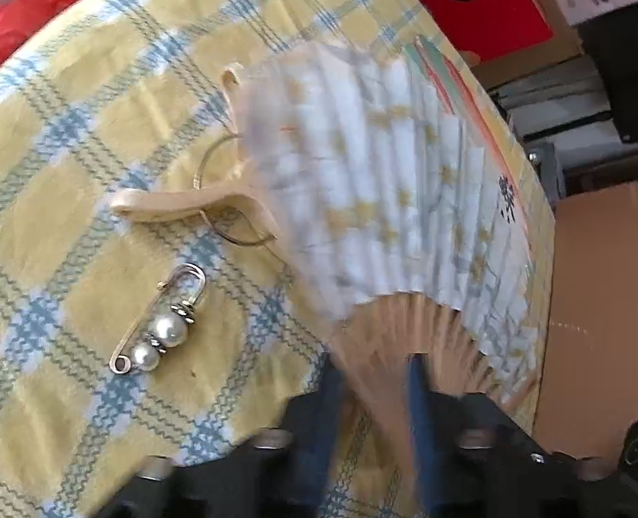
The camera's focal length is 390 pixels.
far object the point at [120, 414] vs the point at [299, 507]: point at [120, 414]
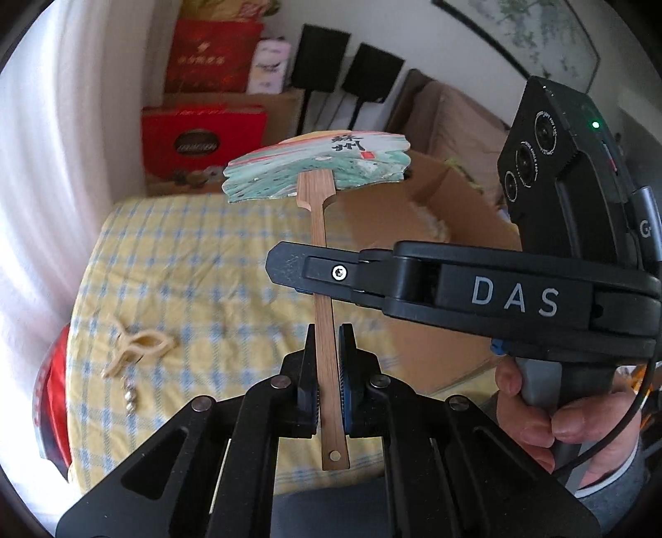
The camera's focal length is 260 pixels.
far object the point at [424, 119] vs the point at [364, 208]: point at [424, 119]
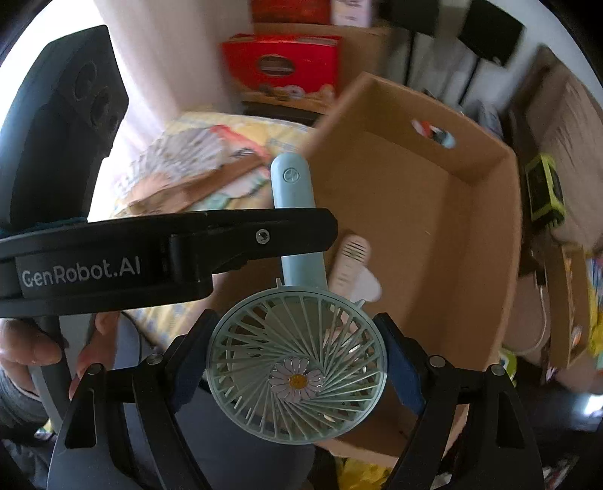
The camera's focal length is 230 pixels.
far object the point at [410, 354] vs the point at [190, 411]: point at [190, 411]
